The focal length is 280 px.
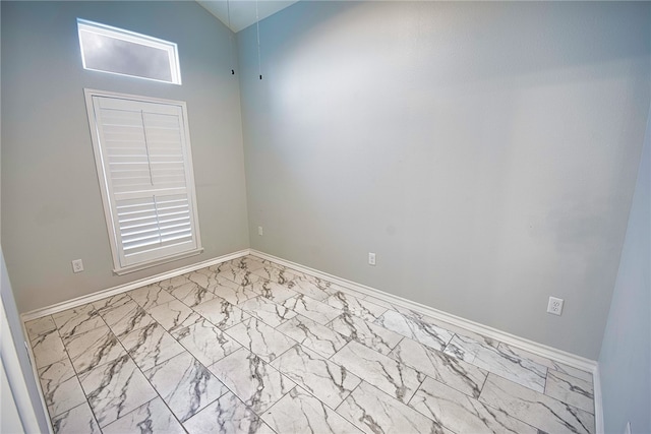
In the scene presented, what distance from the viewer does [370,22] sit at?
7.73 ft

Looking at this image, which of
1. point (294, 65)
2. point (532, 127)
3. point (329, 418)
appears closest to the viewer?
point (329, 418)

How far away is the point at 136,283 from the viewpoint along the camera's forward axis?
3.00 metres

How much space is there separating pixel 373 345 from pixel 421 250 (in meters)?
0.88

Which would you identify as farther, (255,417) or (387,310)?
(387,310)

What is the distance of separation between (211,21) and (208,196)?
2.02m

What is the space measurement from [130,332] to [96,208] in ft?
4.14

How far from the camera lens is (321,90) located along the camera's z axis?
9.15 ft

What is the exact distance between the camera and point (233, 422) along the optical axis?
4.79 ft

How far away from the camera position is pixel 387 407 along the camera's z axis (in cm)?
154

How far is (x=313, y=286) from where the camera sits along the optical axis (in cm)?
300

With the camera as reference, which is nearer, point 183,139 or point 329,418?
point 329,418

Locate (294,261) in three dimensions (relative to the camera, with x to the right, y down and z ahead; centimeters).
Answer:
(-38, 55, 345)

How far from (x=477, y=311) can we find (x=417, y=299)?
1.58 feet

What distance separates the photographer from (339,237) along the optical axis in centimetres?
295

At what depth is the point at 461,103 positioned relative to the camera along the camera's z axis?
6.66ft

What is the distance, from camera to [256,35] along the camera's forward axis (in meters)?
3.22

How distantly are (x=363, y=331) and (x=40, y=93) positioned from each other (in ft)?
10.8

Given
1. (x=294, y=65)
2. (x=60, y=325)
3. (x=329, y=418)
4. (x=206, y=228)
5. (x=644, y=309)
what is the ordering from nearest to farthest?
1. (x=644, y=309)
2. (x=329, y=418)
3. (x=60, y=325)
4. (x=294, y=65)
5. (x=206, y=228)

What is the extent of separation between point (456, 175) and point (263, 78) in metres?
2.45

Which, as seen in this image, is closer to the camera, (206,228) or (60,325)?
(60,325)

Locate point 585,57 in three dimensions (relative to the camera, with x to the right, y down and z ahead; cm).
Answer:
(148, -91, 158)

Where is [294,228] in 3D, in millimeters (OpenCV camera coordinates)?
(-374, 135, 3354)
